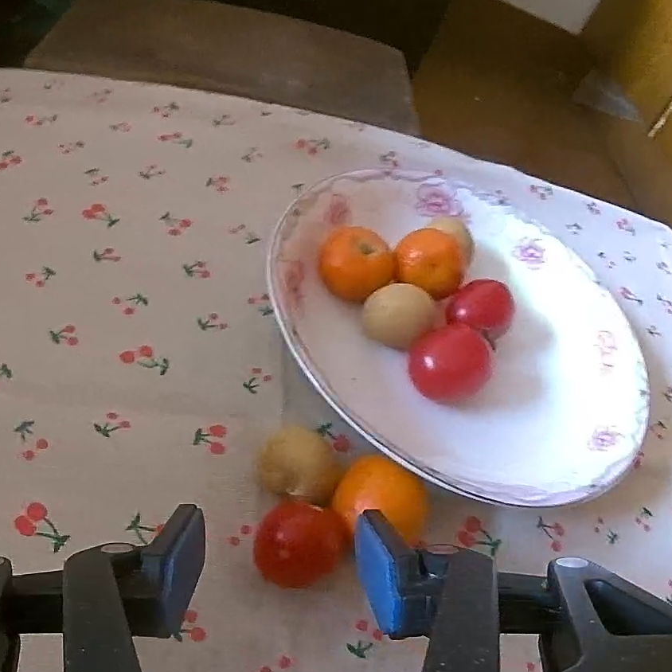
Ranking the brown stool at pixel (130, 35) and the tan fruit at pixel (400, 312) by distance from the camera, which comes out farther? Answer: the brown stool
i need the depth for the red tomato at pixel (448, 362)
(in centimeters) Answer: around 22.8 centimeters
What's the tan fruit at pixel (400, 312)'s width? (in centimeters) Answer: around 3.1 centimeters
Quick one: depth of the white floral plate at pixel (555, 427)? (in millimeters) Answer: around 247 millimeters
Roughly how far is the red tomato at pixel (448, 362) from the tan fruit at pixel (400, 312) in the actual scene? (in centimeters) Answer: around 2.9 centimeters
